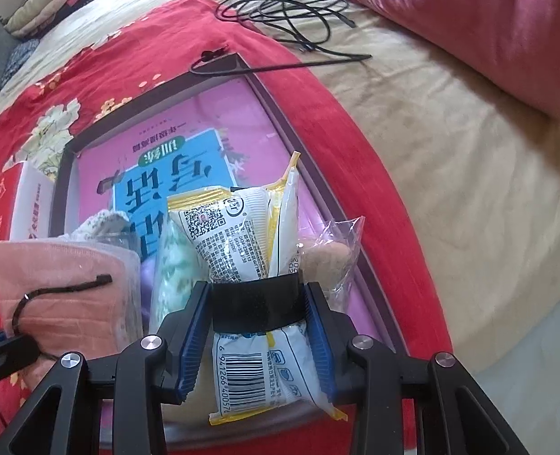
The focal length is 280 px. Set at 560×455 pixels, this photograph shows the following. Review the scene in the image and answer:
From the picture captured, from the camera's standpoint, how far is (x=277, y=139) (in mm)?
221

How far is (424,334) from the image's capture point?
146 millimetres

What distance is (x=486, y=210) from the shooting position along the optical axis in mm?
175

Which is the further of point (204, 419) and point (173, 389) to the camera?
point (204, 419)

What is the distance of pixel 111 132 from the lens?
0.840 feet

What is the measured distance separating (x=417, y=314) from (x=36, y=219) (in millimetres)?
303

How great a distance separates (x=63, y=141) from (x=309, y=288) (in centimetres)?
40.2

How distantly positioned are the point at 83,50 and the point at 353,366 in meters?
0.752

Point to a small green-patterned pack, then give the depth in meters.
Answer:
(171, 269), 0.121 meters

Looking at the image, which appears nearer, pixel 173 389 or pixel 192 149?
pixel 173 389

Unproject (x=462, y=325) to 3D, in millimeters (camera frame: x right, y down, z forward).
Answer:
(123, 66, 150)

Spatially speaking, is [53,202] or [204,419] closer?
[204,419]

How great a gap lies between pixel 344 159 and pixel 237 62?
0.161 metres

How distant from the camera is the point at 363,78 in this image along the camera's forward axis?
0.816 ft

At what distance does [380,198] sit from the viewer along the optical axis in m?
0.179

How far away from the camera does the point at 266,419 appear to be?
0.413ft

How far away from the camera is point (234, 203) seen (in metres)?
0.108

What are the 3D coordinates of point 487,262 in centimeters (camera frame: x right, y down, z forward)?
(15.2, 2.7, 16.2)
